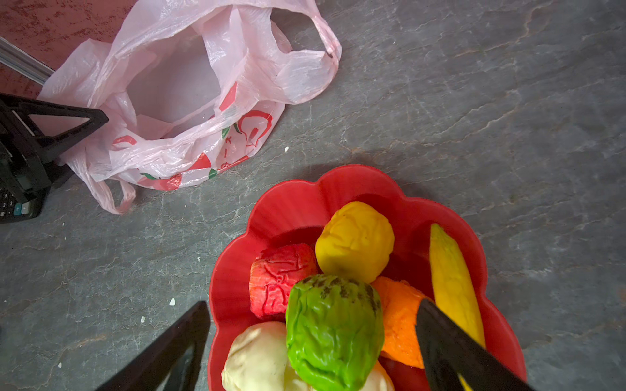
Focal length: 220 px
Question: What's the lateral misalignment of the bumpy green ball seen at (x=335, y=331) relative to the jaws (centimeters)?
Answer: right by 1.6 cm

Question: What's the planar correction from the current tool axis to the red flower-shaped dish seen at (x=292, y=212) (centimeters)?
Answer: left by 1.6 cm and down by 4.3 cm

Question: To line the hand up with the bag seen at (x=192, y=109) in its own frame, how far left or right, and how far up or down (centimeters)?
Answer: left by 20.0 cm and up by 3.3 cm

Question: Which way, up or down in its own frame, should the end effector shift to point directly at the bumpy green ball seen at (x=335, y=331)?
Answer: down

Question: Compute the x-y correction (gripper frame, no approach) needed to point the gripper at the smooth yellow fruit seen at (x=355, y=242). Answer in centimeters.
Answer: right by 3.9 cm and down by 2.8 cm

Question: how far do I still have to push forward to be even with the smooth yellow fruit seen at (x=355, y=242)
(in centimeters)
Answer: ~7.9 cm

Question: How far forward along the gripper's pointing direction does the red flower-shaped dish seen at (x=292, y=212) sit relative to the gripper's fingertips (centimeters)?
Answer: ~14.7 cm

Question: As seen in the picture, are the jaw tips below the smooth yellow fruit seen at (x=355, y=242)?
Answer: yes

